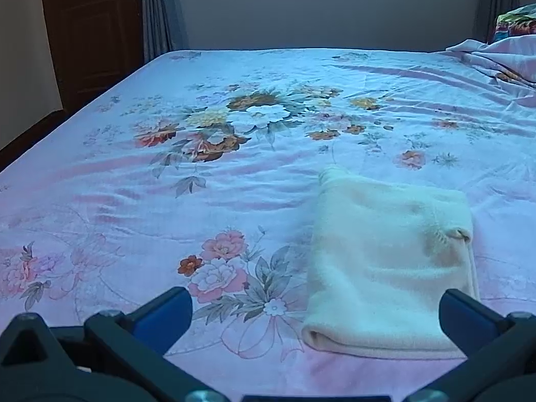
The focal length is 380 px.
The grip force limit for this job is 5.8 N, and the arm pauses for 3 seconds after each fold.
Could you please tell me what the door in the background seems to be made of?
It seems to be made of dark brown wood.
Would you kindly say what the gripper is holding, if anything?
The gripper doesn't appear to be holding anything; its fingers are open.
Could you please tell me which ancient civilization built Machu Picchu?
The Inca
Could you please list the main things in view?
Bed, floral sheet, folded cream garment, gripper fingers, curtains, wooden door
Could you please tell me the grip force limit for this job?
The grip force limit is 5.8 N.
So how far away from us is the cream folded garment at 390,263 in this picture? Measure in mm.
410 mm.
I need the width of the cream folded garment at 390,263. Measure in mm.
181 mm.
